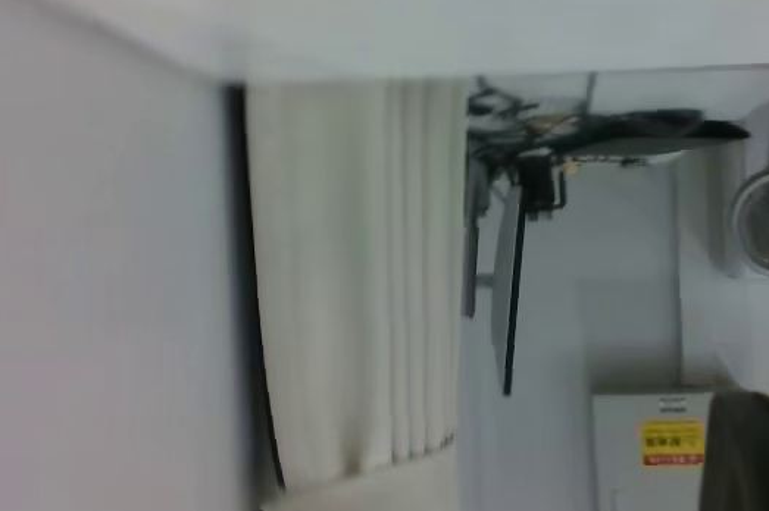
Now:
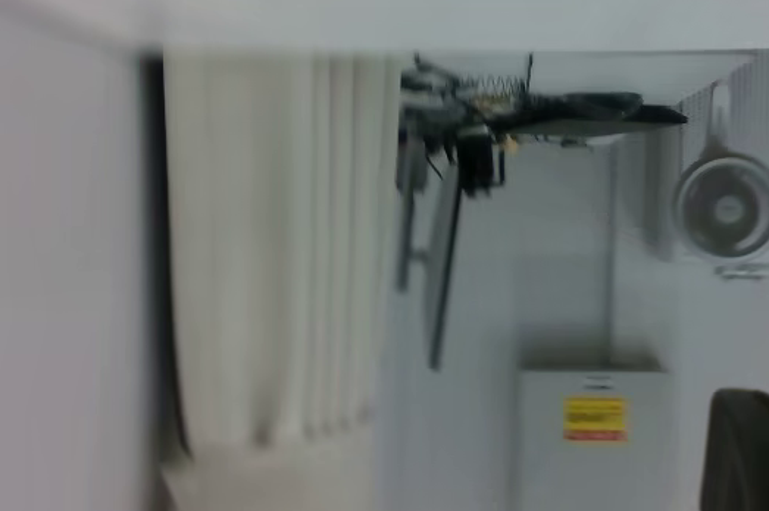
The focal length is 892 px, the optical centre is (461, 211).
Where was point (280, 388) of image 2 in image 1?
[366, 415]
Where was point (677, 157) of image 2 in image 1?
[738, 173]
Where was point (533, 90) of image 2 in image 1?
[593, 110]
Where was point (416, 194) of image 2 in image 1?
[479, 219]
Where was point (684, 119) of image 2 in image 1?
[746, 134]
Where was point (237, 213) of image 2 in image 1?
[317, 244]
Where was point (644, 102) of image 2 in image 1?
[707, 117]
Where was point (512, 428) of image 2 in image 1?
[585, 453]
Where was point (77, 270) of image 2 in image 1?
[171, 306]
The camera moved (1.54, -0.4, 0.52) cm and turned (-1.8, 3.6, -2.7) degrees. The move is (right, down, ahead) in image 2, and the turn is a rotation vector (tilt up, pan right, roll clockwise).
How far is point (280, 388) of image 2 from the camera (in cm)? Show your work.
Same point in image 1: (366, 415)
Lens distortion: small
With the camera's turn undone = (366, 415) rotated by (1.8, -3.6, 2.7) degrees = (301, 381)
Parallax in x = 301 - 280 = 21 px
Pixels from centre = 301 - 461 = -160 px
Depth = (focal length * move right - pixels from centre * move ahead) / parallax = (892 * 1.54 - (-160) * 0.52) / 21 = (1373.68 - (-83.2)) / 21 = 1456.88 / 21 = 69.4 cm
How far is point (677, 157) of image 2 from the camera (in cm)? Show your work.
Same point in image 1: (738, 173)
Lens distortion: small
With the camera's turn undone = (738, 173) rotated by (1.8, -3.6, 2.7) degrees = (680, 157)
Parallax in x = 680 - 677 = 3 px, too small to triangulate
Estimated depth: about 232.3 cm
